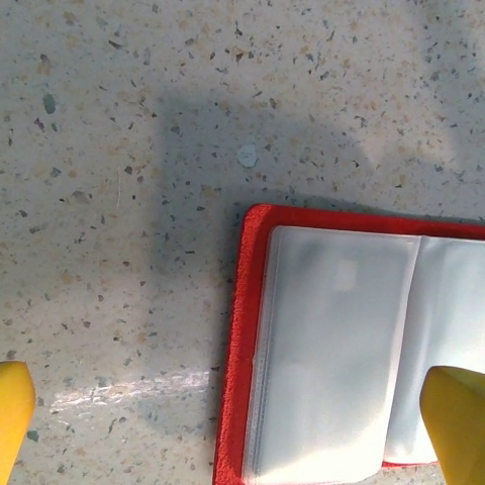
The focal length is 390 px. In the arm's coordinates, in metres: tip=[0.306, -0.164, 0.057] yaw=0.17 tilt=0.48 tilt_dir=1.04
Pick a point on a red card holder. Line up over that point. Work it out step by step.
Red card holder: pixel (264, 217)
Spot straight below the gripper: (184, 326)
Gap right in the picture ≈ 0.025 m
Gap up in the picture ≈ 0.038 m
Picture right, in the arm's axes = (cos(yaw), sin(yaw)) = (cos(0.17), sin(0.17)) = (0.986, 0.169)
Picture up, in the arm's axes = (-sin(yaw), cos(yaw)) = (-0.169, 0.986)
Move = gap right × picture right + gap up × picture up = 0.025 × (0.986, 0.169) + 0.038 × (-0.169, 0.986) = (0.018, 0.042) m
Target = tip + move = (0.306, -0.164) + (0.018, 0.042) = (0.324, -0.122) m
Length of the move = √(0.018² + 0.042²) = 0.046 m
Lined up already (within 0.02 m)? 0.046 ≥ 0.02, so no
